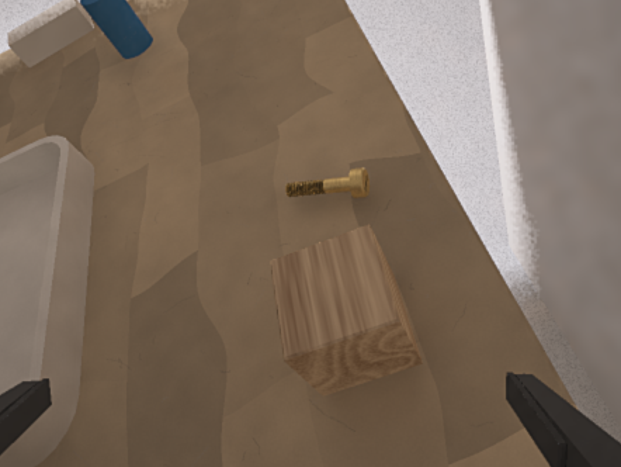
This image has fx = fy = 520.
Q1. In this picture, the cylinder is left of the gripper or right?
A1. left

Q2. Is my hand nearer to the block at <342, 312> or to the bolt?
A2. block

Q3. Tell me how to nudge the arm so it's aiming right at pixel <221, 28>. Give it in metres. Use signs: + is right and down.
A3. [-0.076, -0.143]

